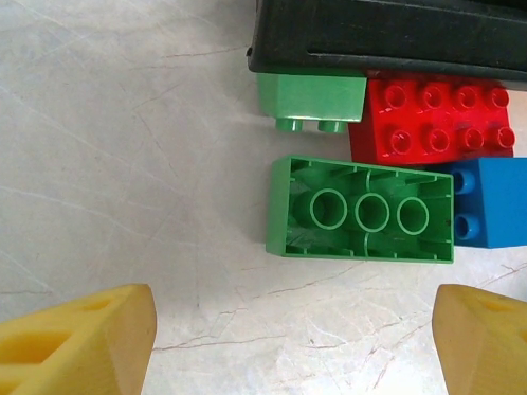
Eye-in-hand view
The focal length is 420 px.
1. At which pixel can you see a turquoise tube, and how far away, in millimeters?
Not in the image
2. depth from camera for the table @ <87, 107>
135 mm
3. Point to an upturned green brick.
<361, 211>
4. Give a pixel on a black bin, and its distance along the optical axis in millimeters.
<403, 33>, 127 mm
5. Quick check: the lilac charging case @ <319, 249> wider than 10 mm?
Can't see any lilac charging case
